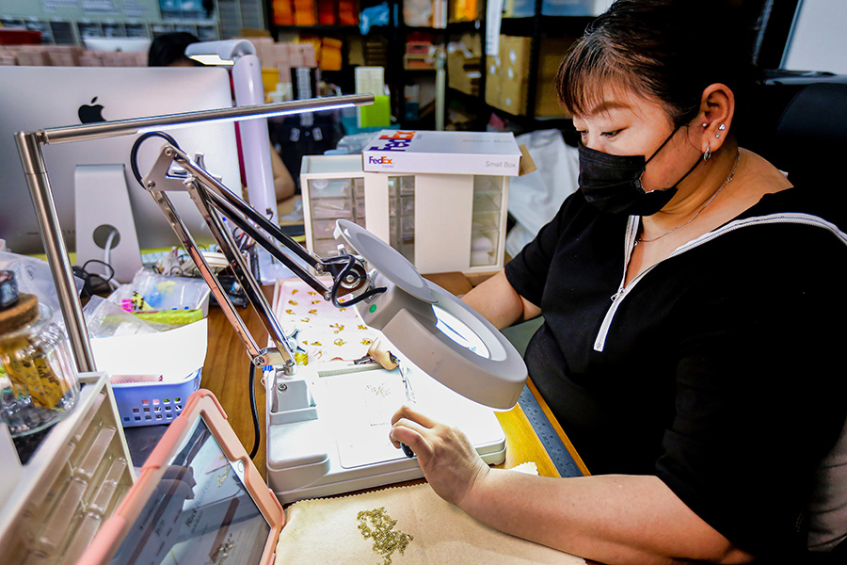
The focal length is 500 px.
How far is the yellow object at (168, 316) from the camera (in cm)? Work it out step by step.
Endpoints: (133, 314), (202, 312)
Actual size: about 15.0 cm
Size in the image = sqrt((202 - 133)^2 + (314 - 312)^2) = 69 px
Distance = focal length * actual size / size in the image = 500 * 15.0 / 69 = 108.7 cm
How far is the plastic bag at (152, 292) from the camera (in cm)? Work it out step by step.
Endpoints: (108, 297), (208, 304)
Actual size: about 23.8 cm
Size in the image = sqrt((208 - 108)^2 + (304 - 297)^2) = 100 px
Distance = focal length * actual size / size in the image = 500 * 23.8 / 100 = 119.0 cm
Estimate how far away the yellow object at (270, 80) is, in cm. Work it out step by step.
Endpoints: (263, 68), (266, 96)
Actual size: about 17.3 cm
Size in the image = sqrt((266 - 263)^2 + (96 - 68)^2) = 28 px
Distance = focal length * actual size / size in the image = 500 * 17.3 / 28 = 308.9 cm
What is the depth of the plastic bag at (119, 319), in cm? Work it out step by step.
Endpoints: (89, 300), (157, 332)
Actual size: about 15.2 cm
Size in the image = sqrt((157 - 89)^2 + (332 - 300)^2) = 75 px
Distance = focal length * actual size / size in the image = 500 * 15.2 / 75 = 101.3 cm
